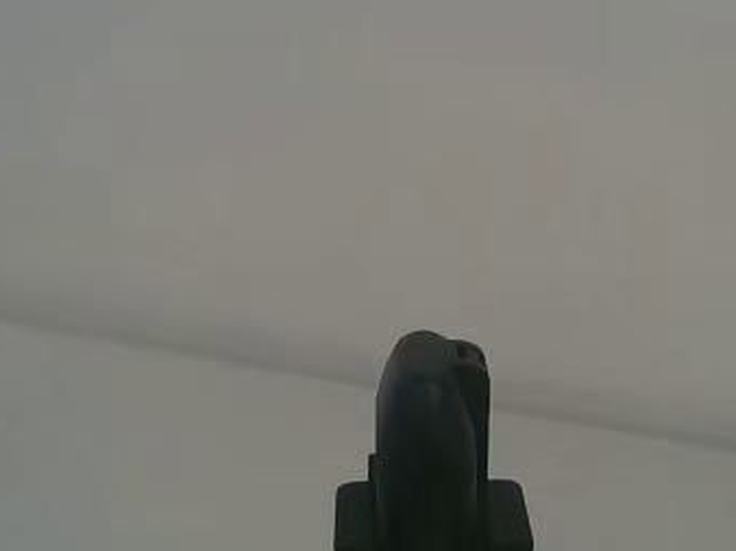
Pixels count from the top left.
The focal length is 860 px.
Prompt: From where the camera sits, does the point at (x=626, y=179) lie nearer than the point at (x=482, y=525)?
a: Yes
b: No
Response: b: No

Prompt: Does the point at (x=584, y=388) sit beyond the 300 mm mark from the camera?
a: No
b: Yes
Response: b: Yes

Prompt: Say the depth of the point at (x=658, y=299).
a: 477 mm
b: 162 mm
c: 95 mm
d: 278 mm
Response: a: 477 mm

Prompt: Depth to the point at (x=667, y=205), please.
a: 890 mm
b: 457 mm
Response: b: 457 mm

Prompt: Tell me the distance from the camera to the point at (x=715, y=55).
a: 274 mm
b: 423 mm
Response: b: 423 mm

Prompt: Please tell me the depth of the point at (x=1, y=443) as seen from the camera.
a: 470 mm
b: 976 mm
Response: a: 470 mm

